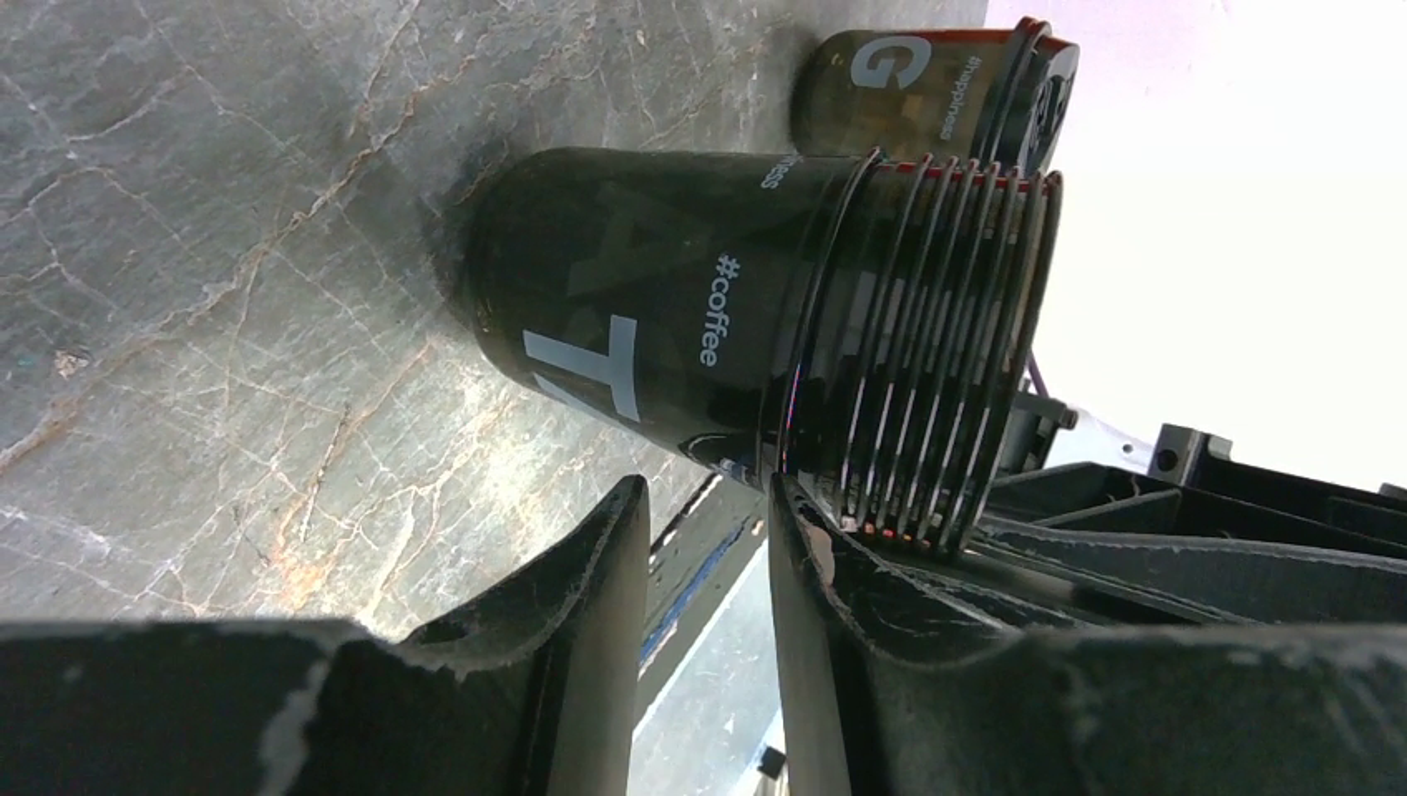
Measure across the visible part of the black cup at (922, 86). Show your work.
Actual size ≈ 11.5 cm
Endpoints: (798, 78), (1069, 97)
Size in the image = √((1069 - 798)² + (97 - 78)²) = 272 px
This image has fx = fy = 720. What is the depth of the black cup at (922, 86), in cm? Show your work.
Distance = focal length · actual size / size in the image = 720 · 11.5 / 272 = 30.4 cm
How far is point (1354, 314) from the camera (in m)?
0.60
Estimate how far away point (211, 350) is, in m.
0.14
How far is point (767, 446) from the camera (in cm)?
14.3
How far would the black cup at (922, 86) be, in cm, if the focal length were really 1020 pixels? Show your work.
Distance = focal length · actual size / size in the image = 1020 · 11.5 / 272 = 43.1 cm
